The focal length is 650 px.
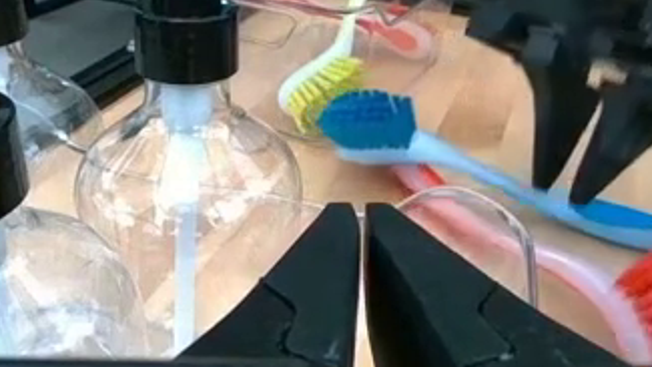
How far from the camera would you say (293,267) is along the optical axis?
0.081m

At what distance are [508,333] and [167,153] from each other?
14.7 centimetres

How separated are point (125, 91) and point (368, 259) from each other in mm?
461

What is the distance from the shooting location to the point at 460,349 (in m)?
0.064

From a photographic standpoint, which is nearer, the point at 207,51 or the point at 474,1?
the point at 207,51

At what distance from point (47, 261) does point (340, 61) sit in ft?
1.198

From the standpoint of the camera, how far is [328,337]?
0.064 metres

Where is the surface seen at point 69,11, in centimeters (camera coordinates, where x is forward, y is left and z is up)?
(318.7, 131.0, 87.9)

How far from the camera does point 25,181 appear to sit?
135mm

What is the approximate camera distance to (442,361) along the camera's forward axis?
0.066 meters

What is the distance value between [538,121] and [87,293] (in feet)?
0.979

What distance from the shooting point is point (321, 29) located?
0.488 meters

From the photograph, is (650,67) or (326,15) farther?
(326,15)

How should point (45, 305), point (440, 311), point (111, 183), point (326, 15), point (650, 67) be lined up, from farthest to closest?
point (326, 15), point (650, 67), point (111, 183), point (45, 305), point (440, 311)

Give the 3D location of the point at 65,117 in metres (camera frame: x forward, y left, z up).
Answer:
(0.246, 0.101, 0.026)

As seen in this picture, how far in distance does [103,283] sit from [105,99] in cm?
37.0

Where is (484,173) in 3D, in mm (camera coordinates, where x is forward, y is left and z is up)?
(399, -96, 7)

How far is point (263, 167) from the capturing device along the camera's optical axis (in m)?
0.208

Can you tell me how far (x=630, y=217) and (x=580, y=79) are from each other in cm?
8.2

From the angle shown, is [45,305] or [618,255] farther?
[618,255]

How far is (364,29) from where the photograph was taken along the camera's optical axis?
1.602ft

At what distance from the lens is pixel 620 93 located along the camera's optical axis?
34.3 cm

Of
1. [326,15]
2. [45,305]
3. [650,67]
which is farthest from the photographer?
[326,15]
